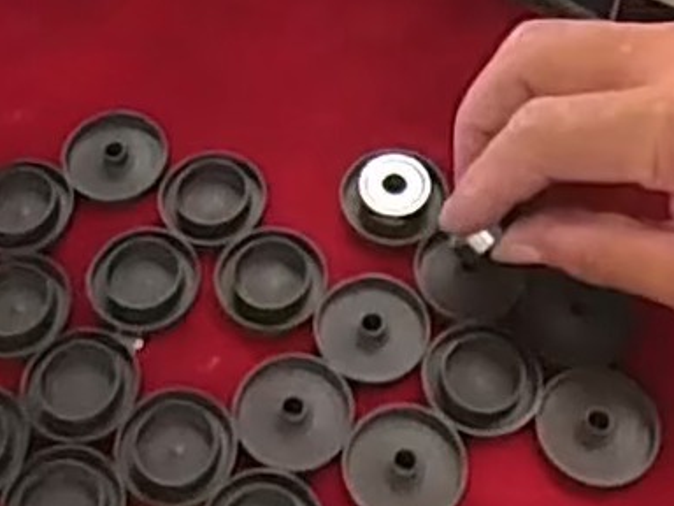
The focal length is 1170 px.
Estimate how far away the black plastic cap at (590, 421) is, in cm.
32.4
